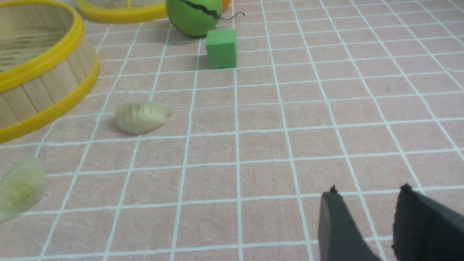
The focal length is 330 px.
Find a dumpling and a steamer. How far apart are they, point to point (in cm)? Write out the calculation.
Dumpling: pixel (141, 116), depth: about 32.6 cm
Steamer: pixel (47, 83), depth: about 33.4 cm
Difference across the image: about 10.2 cm
Depth difference = 33.4 - 32.6 = 0.8 cm
Straight-line distance = sqrt(difference across the image^2 + depth difference^2) = sqrt(10.2^2 + 0.8^2) = 10.2 cm
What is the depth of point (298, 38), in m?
0.447
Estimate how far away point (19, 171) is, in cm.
27.7
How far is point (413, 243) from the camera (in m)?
0.096
